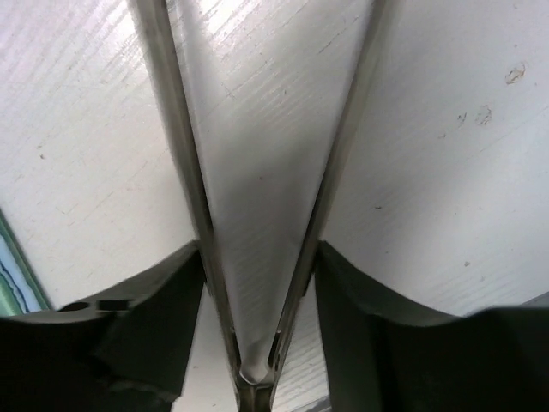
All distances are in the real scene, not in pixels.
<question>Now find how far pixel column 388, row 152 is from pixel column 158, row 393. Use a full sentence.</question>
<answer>Between pixel column 158, row 393 and pixel column 388, row 152, the distance is 10.8 cm.</answer>
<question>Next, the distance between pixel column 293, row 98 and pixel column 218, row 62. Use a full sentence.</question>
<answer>Measured point to point, pixel column 293, row 98 and pixel column 218, row 62 are 2.8 cm apart.</answer>
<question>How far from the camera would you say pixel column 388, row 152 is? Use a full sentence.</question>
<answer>In camera coordinates, pixel column 388, row 152 has a depth of 12.5 cm.</answer>
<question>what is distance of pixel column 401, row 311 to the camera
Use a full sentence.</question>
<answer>Pixel column 401, row 311 lies at roughly 7.4 cm from the camera.</answer>
